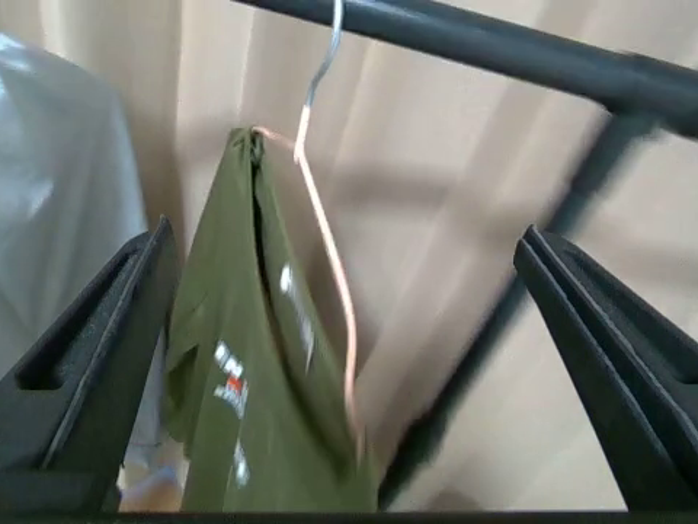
> What's farther from the viewpoint: the spot at pixel [460, 125] or the spot at pixel [117, 31]? Tell me briefly.
My answer is the spot at pixel [460, 125].
> The spot at pixel [415, 208] is how far from the spot at pixel [117, 31]? Tell me briefly.
Close to 365mm.
> How much distance separates the camera from the spot at pixel [531, 191]? Tell me briefly.
Around 550mm.
> Give me the depth of the spot at pixel [3, 96]. Tell me briefly.
Estimated at 335mm.
